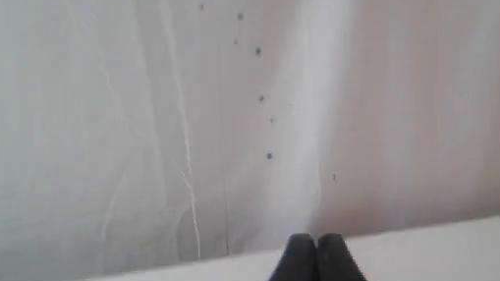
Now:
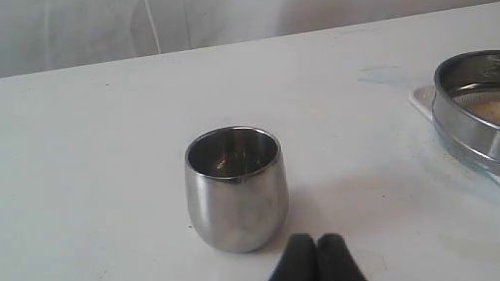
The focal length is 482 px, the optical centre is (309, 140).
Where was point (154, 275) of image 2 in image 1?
out of view
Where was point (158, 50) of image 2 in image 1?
[198, 252]
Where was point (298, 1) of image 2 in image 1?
[327, 209]
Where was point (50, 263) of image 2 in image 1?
out of view
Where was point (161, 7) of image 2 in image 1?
[206, 215]
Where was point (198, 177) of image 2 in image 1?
out of view
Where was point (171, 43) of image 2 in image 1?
[210, 246]
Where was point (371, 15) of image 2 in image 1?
[395, 221]
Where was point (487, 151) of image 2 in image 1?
out of view
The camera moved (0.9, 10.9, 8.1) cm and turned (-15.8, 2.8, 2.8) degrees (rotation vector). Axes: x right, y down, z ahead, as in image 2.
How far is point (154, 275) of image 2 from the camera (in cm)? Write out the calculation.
In image 1: out of view, so can't triangulate
Depth by eye ~ 33.4 cm
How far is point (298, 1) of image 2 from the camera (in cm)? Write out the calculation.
In image 1: (327, 209)
Lens distortion: small
Without the rotation = (327, 209) rotated by (15.8, -2.8, -2.8) degrees = (303, 75)
Shift in y = 75 - 1 = 74 px
Pixels from centre = 75 - 140 = -65 px
Depth = (focal length * move down - pixels from centre * move ahead) / shift = (482 * 10.9 - (-65) * 8.1) / 74 = (5253.8 - (-526.5)) / 74 = 5780.3 / 74 = 78.1 cm
